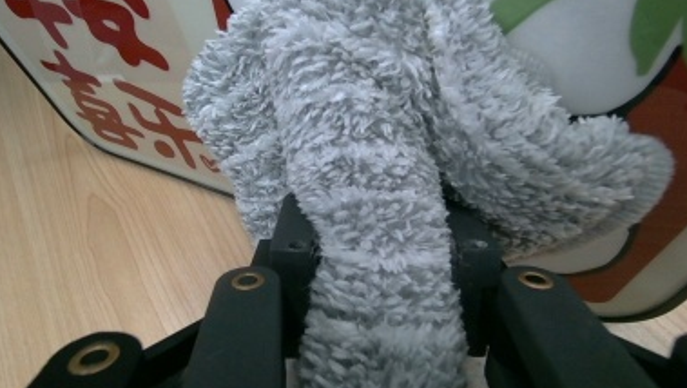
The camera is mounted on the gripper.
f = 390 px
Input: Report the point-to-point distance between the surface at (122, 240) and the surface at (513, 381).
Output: 0.212 m
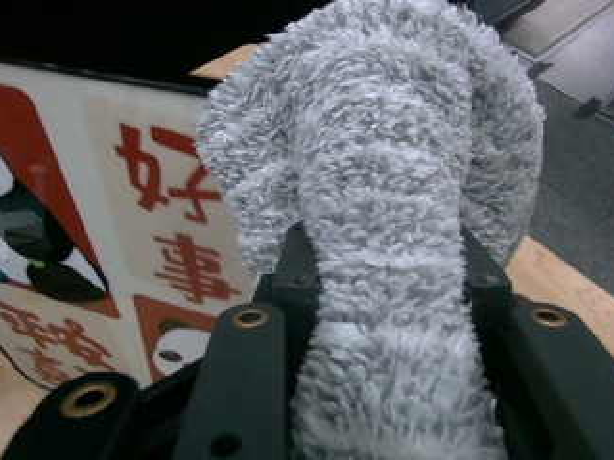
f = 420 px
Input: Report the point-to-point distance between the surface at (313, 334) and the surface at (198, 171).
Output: 0.112 m
